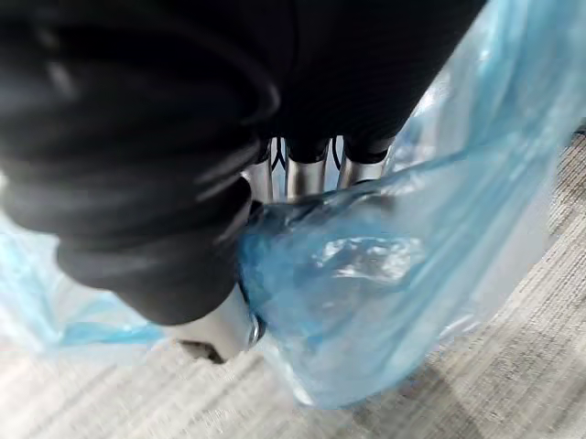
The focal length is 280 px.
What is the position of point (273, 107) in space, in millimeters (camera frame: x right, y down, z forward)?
(-3, -28, 63)

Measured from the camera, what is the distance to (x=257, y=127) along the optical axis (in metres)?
0.066

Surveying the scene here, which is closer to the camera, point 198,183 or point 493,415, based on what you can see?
point 198,183

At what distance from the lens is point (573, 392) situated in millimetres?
262

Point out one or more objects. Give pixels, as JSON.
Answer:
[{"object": "bag", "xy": [366, 273]}]

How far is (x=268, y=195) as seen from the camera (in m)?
0.129

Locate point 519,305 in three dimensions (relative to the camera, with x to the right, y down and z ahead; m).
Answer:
(0.260, 0.084, 0.305)

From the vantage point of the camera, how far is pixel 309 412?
0.970 ft

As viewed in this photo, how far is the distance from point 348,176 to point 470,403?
29.7 cm

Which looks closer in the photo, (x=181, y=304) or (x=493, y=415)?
(x=181, y=304)

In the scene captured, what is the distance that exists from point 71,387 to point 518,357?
0.530 meters

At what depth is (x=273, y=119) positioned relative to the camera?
0.235 feet

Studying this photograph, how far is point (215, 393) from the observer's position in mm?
320

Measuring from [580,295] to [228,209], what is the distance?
1.371 feet

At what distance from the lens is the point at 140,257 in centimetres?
6.4

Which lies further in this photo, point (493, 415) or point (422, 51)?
point (493, 415)

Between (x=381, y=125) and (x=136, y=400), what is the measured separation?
403mm

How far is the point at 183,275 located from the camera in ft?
0.234
